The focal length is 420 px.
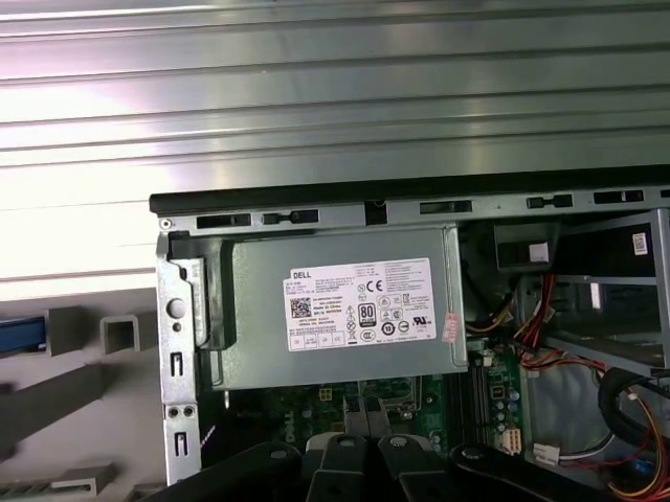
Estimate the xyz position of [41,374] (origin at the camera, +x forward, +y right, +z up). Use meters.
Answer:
(0.358, -0.257, -0.104)

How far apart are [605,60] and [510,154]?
0.134m

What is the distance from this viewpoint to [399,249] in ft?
0.714

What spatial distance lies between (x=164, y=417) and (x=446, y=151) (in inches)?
12.50

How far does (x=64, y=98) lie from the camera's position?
377 millimetres

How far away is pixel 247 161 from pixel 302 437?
0.247 meters

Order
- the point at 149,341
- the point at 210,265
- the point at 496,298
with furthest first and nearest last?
the point at 496,298, the point at 149,341, the point at 210,265

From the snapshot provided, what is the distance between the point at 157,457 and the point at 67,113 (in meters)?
0.322

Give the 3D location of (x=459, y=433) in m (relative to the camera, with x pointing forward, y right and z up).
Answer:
(0.351, 0.106, -0.151)

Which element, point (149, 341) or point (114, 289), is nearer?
point (149, 341)

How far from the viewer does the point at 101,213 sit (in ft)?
1.224

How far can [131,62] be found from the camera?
380 mm

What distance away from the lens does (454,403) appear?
0.351 m

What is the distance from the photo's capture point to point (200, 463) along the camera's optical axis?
0.196 m

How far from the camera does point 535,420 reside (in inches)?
14.49

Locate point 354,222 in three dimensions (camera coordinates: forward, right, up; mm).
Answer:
(208, 10, 17)

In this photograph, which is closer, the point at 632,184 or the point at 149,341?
the point at 632,184

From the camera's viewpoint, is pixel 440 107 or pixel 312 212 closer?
pixel 312 212

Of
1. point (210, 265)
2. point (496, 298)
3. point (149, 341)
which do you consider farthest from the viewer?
point (496, 298)

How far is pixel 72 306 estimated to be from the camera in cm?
35.4

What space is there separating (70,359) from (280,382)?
0.252m

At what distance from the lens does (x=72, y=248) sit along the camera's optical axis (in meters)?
0.371

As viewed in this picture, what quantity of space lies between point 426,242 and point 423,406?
0.194 metres
